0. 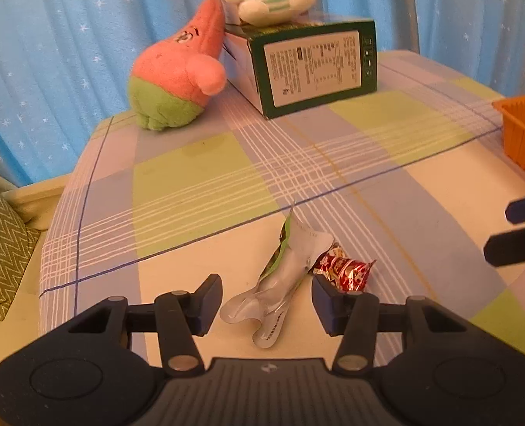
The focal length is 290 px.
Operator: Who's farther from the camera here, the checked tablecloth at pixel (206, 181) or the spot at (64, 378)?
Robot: The checked tablecloth at pixel (206, 181).
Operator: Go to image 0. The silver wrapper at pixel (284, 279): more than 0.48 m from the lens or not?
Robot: No.
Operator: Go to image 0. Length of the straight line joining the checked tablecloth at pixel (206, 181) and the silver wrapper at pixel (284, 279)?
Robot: Roughly 0.167 m.
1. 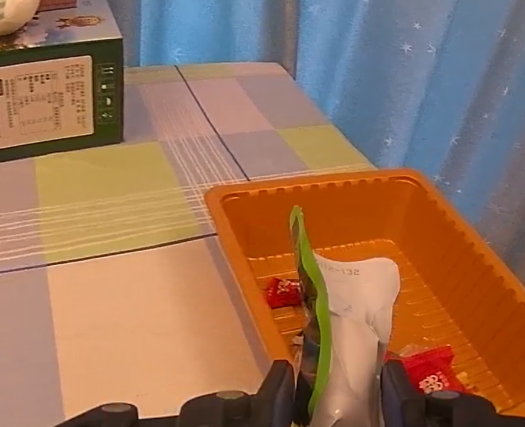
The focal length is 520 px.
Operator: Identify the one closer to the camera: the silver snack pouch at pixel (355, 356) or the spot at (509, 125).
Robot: The silver snack pouch at pixel (355, 356).
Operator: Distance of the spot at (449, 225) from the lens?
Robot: Roughly 0.441 m.
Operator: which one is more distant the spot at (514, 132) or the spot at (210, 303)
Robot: The spot at (514, 132).
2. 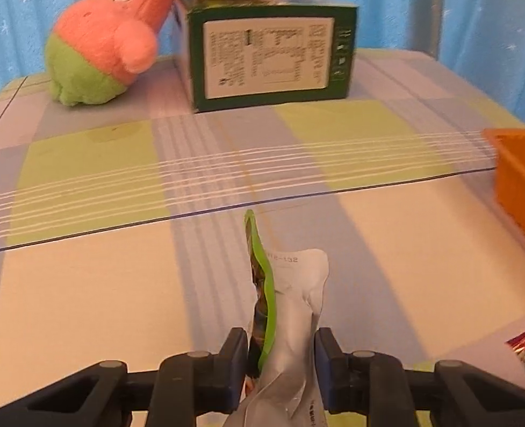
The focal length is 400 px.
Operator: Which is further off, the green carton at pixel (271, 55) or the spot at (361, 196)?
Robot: The green carton at pixel (271, 55).
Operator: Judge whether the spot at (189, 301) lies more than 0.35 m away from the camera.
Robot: No.
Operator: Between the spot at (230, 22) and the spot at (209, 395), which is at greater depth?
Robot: The spot at (230, 22).
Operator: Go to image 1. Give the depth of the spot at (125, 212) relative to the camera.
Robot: Roughly 0.496 m.
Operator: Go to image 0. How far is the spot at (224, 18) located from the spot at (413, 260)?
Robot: Roughly 0.466 m.
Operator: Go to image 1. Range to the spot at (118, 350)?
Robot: Roughly 0.373 m.
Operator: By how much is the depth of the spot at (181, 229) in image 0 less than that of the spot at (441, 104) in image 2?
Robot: 0.248 m.
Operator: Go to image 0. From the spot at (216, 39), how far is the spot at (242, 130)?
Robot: Roughly 0.182 m.
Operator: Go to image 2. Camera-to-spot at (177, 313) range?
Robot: Roughly 0.258 m.
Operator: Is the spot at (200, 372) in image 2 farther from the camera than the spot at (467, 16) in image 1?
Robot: No.
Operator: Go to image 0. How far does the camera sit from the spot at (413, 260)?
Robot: Roughly 0.216 m.
